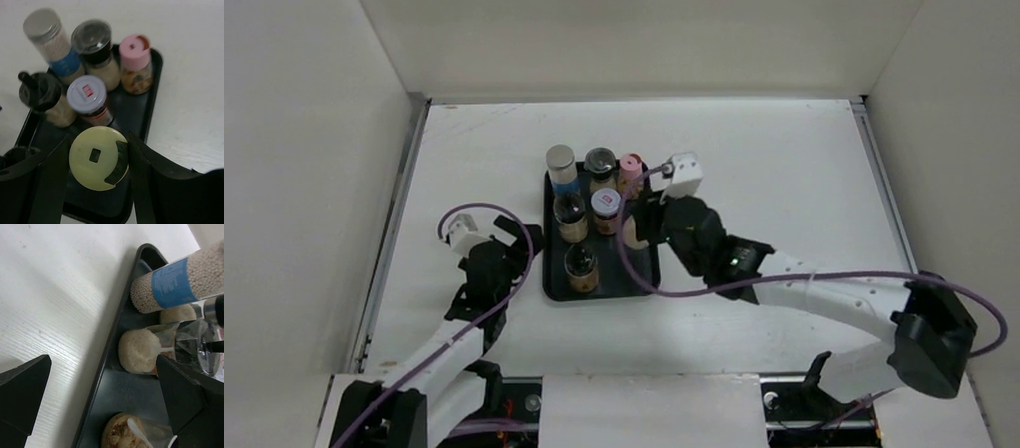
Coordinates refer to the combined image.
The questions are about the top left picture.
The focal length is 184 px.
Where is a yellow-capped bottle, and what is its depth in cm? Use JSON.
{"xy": [98, 158], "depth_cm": 13.4}
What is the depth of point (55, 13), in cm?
29.1
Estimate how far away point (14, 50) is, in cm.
49.7
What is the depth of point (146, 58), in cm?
29.7
